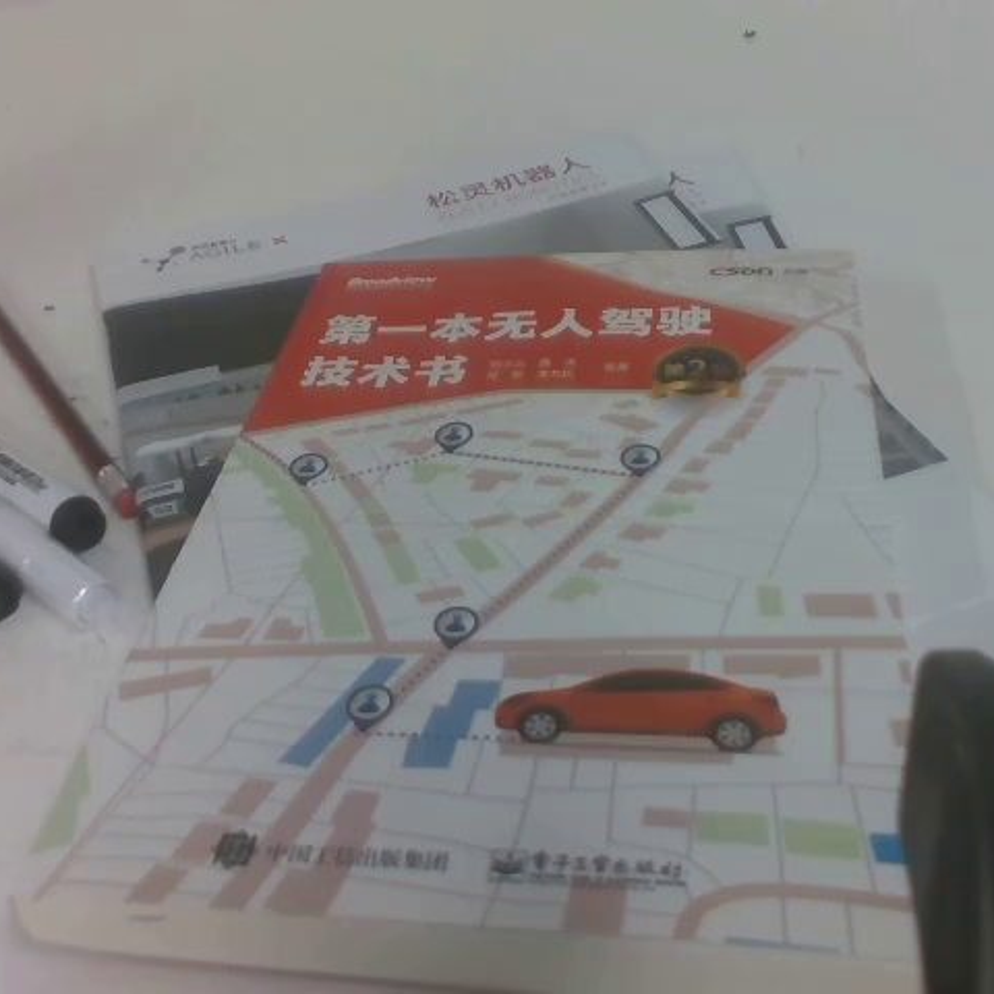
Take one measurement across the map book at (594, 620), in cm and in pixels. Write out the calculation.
True span ≈ 17.8 cm
Edges: (152, 620), (901, 620)
Apparent span = 901 − 152 = 749 px
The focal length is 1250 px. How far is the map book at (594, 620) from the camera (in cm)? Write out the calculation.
Depth = focal length × true span / apparent span = 1250 × 17.8 / 749 = 29.7 cm
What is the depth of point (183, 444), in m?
0.390
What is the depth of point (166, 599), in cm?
31.5
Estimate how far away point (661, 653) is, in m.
0.283
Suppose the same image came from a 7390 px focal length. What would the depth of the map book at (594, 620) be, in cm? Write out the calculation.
Depth = focal length × true span / apparent span = 7390 × 17.8 / 749 = 175.6 cm
